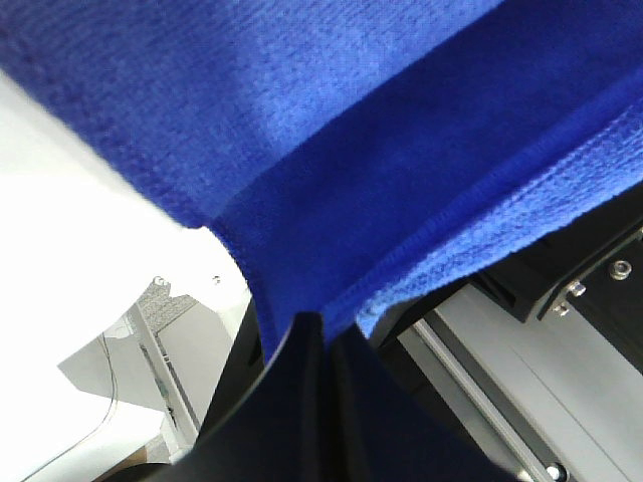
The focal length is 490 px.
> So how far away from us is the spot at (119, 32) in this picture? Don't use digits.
seventy-three millimetres
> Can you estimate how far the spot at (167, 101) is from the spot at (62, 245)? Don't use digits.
thirty-six millimetres
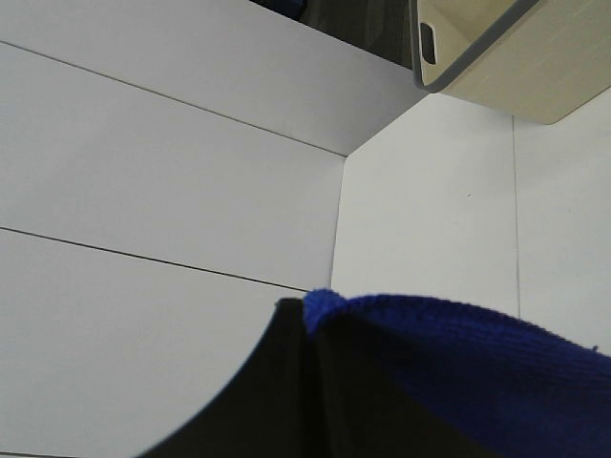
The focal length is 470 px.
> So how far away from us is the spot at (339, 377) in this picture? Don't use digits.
eighty-one millimetres
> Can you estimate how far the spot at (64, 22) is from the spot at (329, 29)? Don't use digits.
three thousand one hundred twenty-eight millimetres
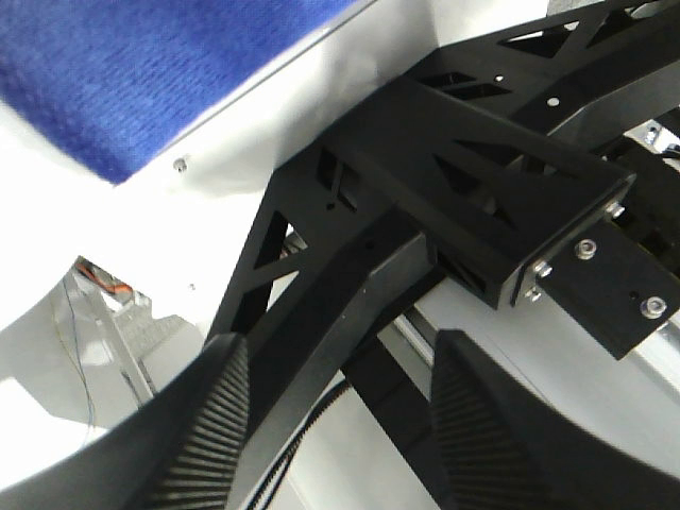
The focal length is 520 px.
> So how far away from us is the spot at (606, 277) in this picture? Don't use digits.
two hundred sixty-six millimetres
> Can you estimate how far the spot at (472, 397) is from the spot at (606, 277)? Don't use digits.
two hundred six millimetres
